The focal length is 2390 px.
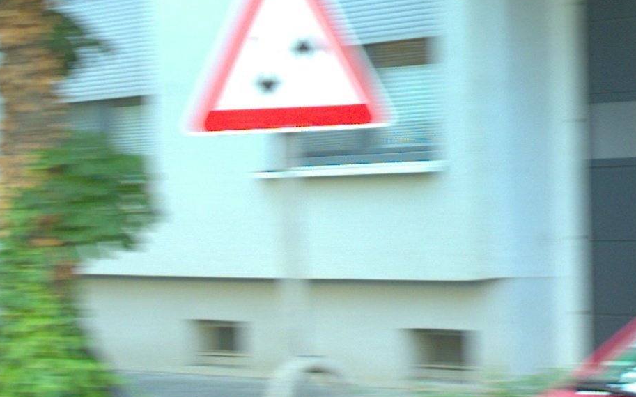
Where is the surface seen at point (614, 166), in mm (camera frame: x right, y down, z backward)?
(2035, -216, -16406)

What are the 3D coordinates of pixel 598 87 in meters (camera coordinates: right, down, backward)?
(1.93, -0.76, -16.47)

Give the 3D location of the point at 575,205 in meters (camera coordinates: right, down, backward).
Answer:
(1.78, 0.04, -16.48)

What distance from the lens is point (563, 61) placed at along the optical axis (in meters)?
16.4

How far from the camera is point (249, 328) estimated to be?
19384 millimetres

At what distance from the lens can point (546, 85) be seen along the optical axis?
16.4 metres

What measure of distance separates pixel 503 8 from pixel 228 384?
424 cm

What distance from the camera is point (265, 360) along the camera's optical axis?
19005 millimetres

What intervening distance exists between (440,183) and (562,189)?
88 centimetres

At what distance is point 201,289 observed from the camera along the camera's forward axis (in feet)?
64.4

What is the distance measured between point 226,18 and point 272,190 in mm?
1481

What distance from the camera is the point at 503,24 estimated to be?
16291 millimetres

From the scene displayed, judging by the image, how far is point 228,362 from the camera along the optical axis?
19.6 meters

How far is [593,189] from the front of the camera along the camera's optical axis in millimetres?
16464

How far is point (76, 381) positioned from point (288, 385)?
894cm

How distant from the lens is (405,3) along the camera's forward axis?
56.6 ft
